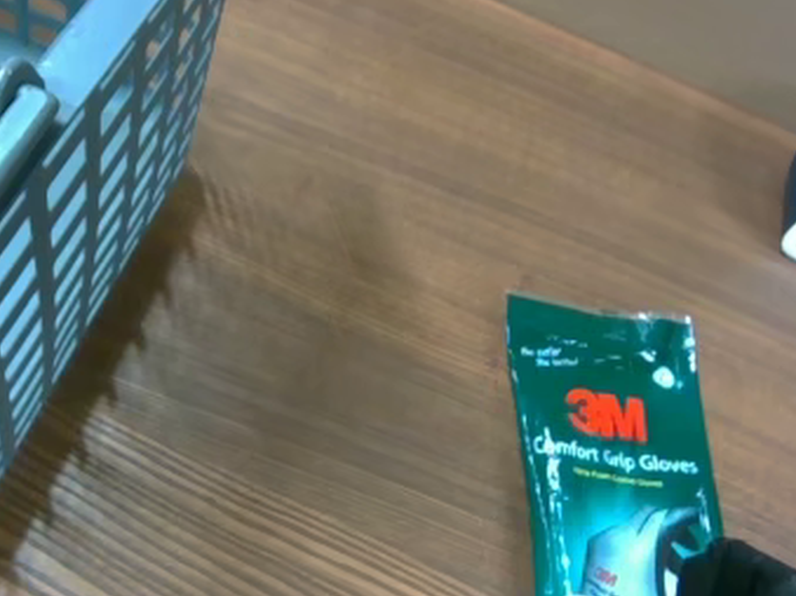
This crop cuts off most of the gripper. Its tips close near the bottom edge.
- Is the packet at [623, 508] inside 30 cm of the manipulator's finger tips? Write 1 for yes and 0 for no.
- 0
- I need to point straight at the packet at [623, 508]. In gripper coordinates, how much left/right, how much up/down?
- 17.3 cm right, then 23.2 cm down
